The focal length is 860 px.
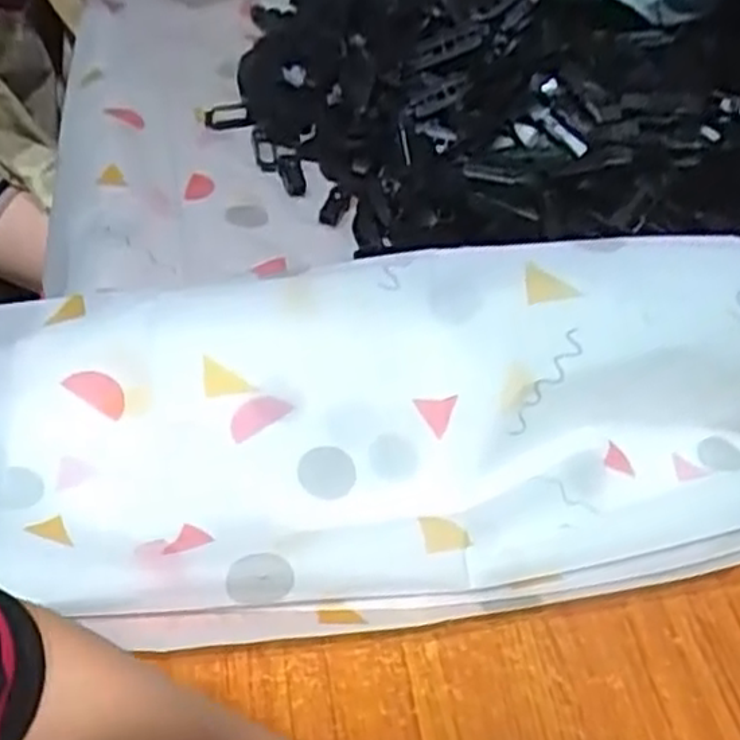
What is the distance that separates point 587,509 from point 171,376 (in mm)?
240

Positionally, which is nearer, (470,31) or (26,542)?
(26,542)

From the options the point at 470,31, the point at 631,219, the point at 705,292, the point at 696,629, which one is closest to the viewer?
the point at 696,629

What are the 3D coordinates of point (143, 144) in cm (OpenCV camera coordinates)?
(-18.1, -17.5, 70.4)

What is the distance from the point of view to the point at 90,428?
0.457 m

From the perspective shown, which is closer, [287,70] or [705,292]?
[705,292]

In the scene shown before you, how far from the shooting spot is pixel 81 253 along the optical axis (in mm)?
595

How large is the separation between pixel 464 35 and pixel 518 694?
1.649ft

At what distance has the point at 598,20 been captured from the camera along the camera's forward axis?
0.695 m

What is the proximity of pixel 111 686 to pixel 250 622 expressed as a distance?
0.174 m

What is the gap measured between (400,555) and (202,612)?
10.1cm

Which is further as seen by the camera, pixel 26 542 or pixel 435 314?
pixel 435 314

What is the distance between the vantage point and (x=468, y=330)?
49.9 centimetres

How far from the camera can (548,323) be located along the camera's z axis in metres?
0.494

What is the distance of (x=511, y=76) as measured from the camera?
672 millimetres

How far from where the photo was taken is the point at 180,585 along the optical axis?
37.8 centimetres

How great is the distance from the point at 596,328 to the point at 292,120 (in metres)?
0.360

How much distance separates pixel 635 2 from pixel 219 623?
0.542 meters

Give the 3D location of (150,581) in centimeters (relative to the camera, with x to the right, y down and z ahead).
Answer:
(-10.1, 9.7, 37.6)

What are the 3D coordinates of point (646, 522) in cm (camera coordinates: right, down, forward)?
(14.9, 8.5, 47.7)

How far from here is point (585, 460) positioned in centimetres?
49.5

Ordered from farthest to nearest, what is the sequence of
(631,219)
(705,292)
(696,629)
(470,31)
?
1. (470,31)
2. (631,219)
3. (705,292)
4. (696,629)

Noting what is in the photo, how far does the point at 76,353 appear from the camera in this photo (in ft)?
1.593
